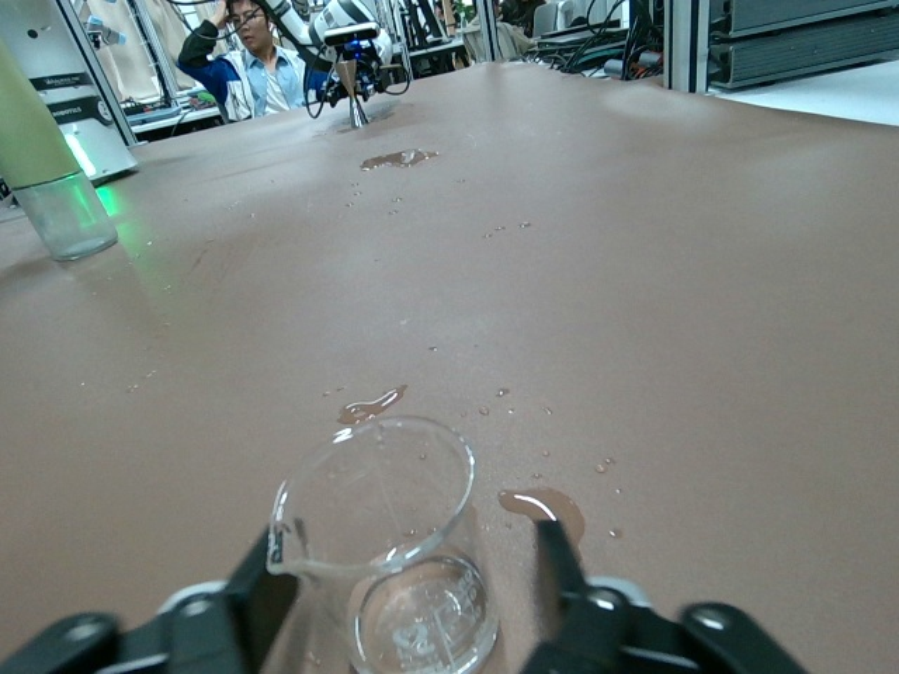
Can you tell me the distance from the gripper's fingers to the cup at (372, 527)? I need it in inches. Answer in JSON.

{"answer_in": 1.5}

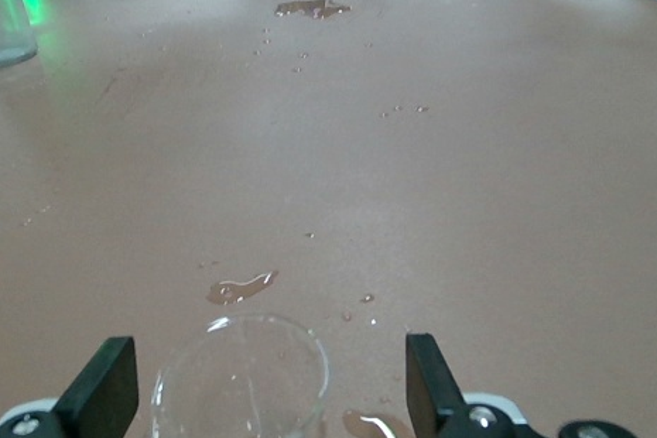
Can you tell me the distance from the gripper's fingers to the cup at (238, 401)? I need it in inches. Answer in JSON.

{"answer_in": 2.7}

